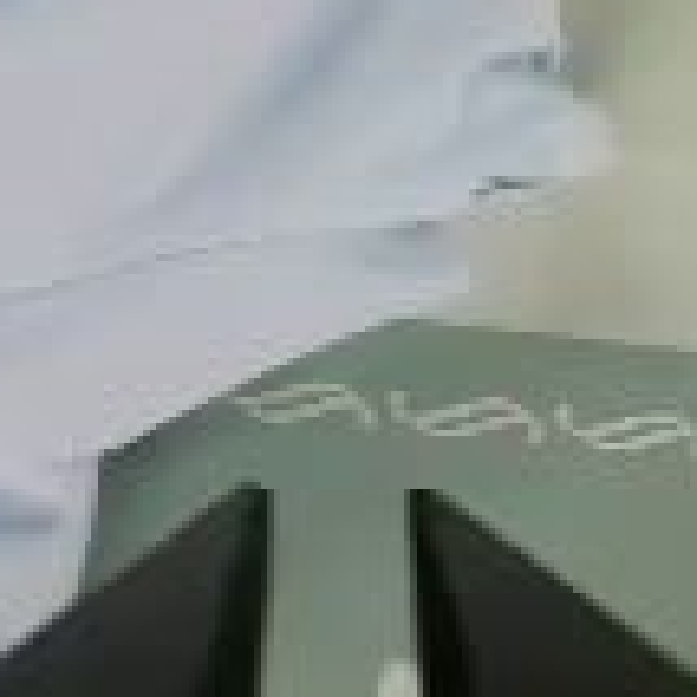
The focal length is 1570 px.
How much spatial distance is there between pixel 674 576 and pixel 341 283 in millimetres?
94

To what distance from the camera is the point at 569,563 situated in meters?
0.32

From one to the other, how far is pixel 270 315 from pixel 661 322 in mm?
78

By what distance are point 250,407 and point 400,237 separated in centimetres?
4.5

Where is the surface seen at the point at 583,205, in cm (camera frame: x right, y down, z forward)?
(4.5, -2.8, 30.2)

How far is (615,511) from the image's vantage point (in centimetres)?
32.1

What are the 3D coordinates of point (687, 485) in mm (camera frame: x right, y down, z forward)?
(69, 28, 320)

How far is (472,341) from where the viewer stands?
0.31m

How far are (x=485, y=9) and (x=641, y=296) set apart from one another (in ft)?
0.21

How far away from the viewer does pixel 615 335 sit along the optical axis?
0.31 metres

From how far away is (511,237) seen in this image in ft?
0.99

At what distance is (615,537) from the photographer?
32.3cm

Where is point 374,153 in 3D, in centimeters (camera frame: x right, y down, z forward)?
(0.5, -3.7, 29.7)

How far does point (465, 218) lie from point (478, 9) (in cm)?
4.0

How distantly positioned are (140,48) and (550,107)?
0.255ft

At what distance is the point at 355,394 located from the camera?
310 millimetres

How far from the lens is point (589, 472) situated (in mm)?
318

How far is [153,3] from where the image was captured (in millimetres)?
283
